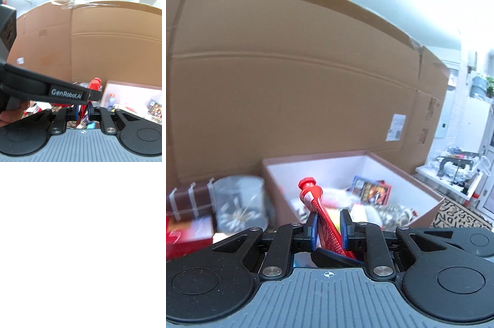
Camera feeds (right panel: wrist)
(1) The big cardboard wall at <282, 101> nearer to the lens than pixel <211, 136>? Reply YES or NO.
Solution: NO
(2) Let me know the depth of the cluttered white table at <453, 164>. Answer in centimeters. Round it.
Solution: approximately 75 centimeters
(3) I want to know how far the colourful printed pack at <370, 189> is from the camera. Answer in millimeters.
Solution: approximately 425 millimeters
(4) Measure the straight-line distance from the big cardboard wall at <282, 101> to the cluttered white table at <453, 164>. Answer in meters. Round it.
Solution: approximately 0.80 meters
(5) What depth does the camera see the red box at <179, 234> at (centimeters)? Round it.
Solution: approximately 24 centimeters
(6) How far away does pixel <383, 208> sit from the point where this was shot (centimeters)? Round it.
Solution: approximately 36 centimeters
